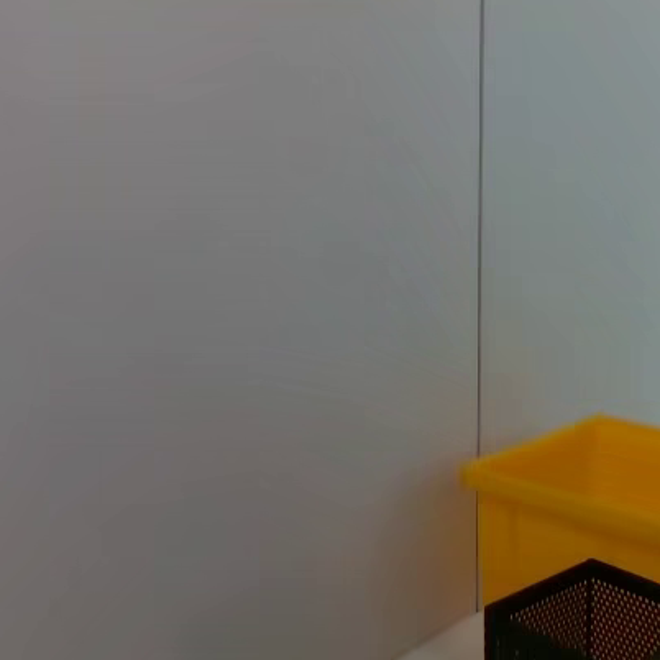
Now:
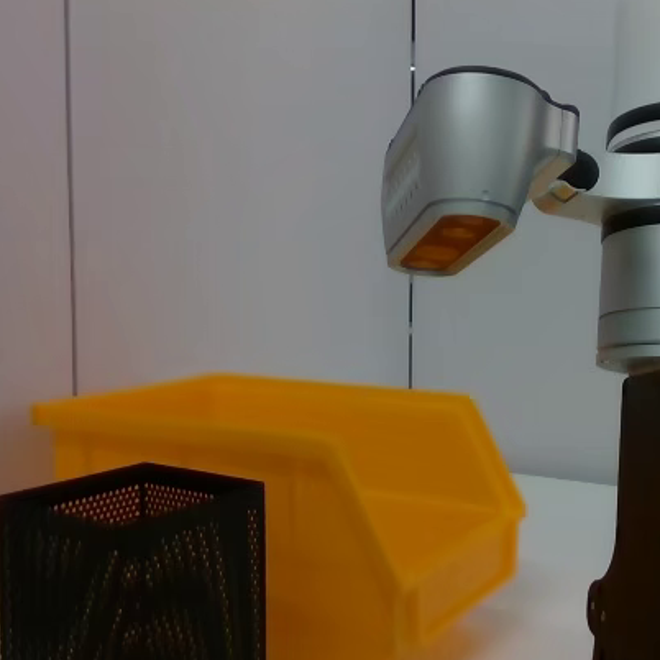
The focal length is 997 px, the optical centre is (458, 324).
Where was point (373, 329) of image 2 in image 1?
out of view
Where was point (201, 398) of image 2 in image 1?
[587, 442]
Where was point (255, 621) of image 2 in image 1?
out of view
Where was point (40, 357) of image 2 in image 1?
[452, 408]
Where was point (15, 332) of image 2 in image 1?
[435, 389]
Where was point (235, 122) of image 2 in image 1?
[611, 154]
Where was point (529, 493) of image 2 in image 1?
out of view
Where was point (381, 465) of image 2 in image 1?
out of view
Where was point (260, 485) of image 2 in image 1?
out of view
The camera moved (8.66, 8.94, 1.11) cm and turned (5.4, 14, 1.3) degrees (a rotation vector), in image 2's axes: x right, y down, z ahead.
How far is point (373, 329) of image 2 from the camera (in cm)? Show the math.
Same point in image 1: out of view, so can't triangulate
Estimated depth ~ 88.7 cm
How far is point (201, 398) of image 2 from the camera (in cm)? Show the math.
Same point in image 1: (587, 442)
Lens distortion: small
With the camera's turn undone = (587, 442) rotated by (-5.4, -14, -1.3) degrees = (346, 539)
Shift in x = 346 - 201 = 145 px
Pixels from centre = 346 - 458 = -112 px
Depth = (focal length * move right - pixels from centre * move ahead) / shift = (997 * 8.66 - (-112) * 1.11) / 145 = (8634.02 - (-124.32)) / 145 = 8758.34 / 145 = 60.4 cm
